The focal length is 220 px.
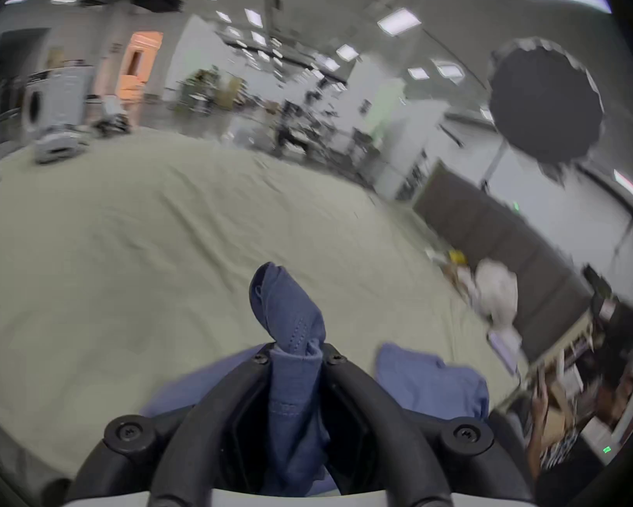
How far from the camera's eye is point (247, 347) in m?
0.237

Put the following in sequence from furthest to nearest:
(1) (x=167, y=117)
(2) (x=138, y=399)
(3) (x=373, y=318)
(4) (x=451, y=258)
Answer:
(1) (x=167, y=117) → (4) (x=451, y=258) → (3) (x=373, y=318) → (2) (x=138, y=399)

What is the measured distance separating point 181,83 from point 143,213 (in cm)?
668.5

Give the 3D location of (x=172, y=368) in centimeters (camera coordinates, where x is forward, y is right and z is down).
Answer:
(17.5, -14.6, 12.1)

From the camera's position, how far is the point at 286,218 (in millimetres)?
534

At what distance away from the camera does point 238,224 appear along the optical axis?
427 millimetres

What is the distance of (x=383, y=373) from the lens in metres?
0.282

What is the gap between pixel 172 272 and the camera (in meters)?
0.265

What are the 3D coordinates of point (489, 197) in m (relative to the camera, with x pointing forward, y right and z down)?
(0.817, 0.821, -0.258)

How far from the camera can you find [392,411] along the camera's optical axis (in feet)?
0.183

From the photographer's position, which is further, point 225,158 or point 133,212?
point 225,158

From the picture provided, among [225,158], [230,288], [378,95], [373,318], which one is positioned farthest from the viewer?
[378,95]

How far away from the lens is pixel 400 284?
1.686ft

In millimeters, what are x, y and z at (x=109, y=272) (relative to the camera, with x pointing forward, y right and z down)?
(208, -278, 28)

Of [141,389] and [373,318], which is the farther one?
[373,318]

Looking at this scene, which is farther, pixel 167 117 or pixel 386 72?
pixel 386 72

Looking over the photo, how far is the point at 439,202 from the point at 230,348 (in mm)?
1235

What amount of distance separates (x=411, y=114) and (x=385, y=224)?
3.210 meters

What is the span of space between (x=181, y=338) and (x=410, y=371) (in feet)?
1.082

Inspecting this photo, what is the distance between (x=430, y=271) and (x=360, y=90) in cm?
611.5

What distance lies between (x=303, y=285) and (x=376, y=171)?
373.6cm

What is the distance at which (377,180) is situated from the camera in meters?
3.505

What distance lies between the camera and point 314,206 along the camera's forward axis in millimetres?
676
